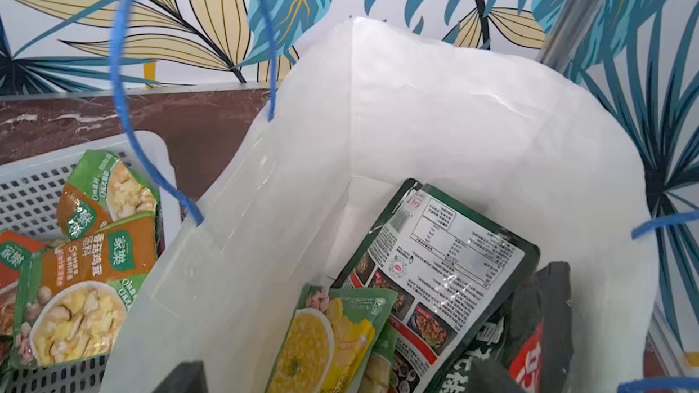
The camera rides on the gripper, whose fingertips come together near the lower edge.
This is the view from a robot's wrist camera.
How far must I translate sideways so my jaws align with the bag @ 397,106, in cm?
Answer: 5.3 centimeters to the right, more or less.
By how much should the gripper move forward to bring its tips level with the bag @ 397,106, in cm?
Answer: 25.4 centimeters from the fingertips.
